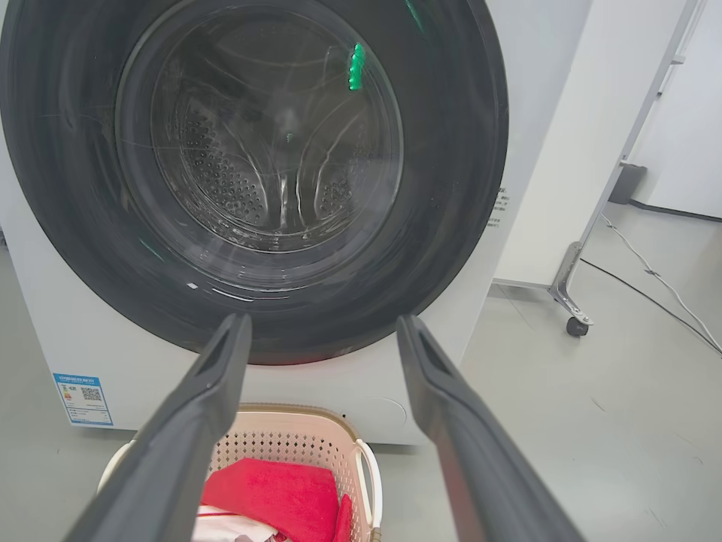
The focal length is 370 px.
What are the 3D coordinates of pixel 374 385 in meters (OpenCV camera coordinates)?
(0.019, 0.153, 0.486)

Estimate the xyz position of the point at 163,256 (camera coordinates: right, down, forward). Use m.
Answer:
(-0.195, -0.015, 0.350)

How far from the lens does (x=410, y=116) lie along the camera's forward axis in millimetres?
316

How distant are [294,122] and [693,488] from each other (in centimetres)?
82.3

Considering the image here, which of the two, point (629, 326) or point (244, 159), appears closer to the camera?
point (244, 159)

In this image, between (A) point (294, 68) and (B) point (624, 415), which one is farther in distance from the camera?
(B) point (624, 415)

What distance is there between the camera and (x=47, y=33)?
237 mm

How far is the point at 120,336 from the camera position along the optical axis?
0.398m

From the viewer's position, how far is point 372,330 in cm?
38.9

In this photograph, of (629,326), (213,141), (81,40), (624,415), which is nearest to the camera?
(81,40)

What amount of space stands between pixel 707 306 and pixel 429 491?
4.149 ft

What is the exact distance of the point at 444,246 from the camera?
1.165ft

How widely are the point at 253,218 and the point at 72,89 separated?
6.97 inches

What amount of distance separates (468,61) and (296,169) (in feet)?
0.559

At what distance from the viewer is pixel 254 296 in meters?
0.377

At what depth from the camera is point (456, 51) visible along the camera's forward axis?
284 mm

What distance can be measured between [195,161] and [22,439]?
0.451 m

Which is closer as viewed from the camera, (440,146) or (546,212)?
(440,146)

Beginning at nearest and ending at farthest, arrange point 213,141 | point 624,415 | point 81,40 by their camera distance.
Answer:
point 81,40 < point 213,141 < point 624,415

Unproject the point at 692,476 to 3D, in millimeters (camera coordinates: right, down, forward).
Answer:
(561, 346, 619)

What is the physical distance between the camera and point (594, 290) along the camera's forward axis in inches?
47.31

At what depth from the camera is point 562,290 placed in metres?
1.030

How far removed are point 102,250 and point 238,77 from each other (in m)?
0.199
